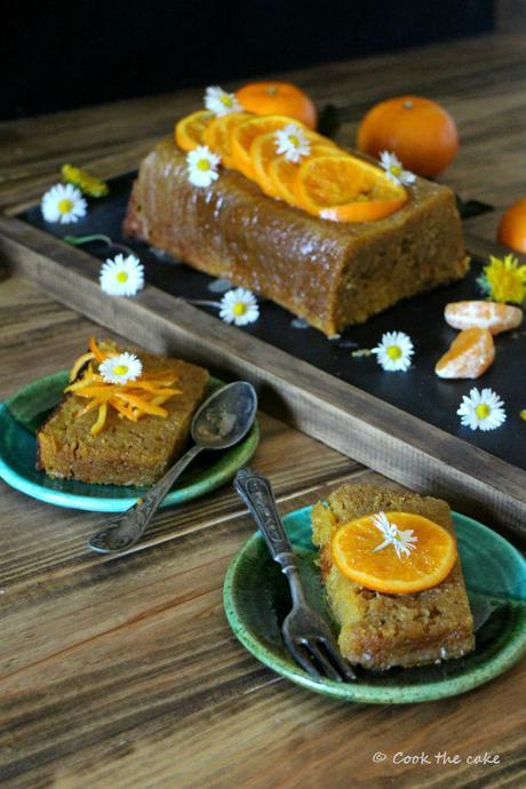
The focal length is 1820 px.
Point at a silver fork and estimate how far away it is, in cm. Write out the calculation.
Pixel: (302, 615)
Opposite edges: (245, 469), (334, 679)
Span in the image = √((334 - 245)² + (679 - 469)²) = 228 px
True span ≈ 10.0 cm
Depth = focal length × true span / span in the image = 1820 × 10.0 / 228 = 79.8 cm
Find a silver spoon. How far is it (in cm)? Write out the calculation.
Pixel: (207, 436)
Opposite edges: (100, 552), (253, 388)
Span in the image = √((253 - 100)² + (552 - 388)²) = 224 px
True span ≈ 11.6 cm
Depth = focal length × true span / span in the image = 1820 × 11.6 / 224 = 94.2 cm
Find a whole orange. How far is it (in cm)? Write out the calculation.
Pixel: (411, 134)
Opposite edges: (363, 120), (457, 146)
Span in the image = √((457 - 363)² + (146 - 120)²) = 98 px
True span ≈ 6.9 cm
Depth = focal length × true span / span in the image = 1820 × 6.9 / 98 = 128.1 cm
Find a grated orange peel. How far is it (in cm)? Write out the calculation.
Pixel: (119, 392)
Opposite edges: (70, 380), (180, 393)
Span in the image = √((180 - 70)² + (393 - 380)²) = 111 px
True span ≈ 5.6 cm
Depth = focal length × true span / span in the image = 1820 × 5.6 / 111 = 91.8 cm
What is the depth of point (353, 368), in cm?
100.8
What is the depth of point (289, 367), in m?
0.996
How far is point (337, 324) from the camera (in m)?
1.051
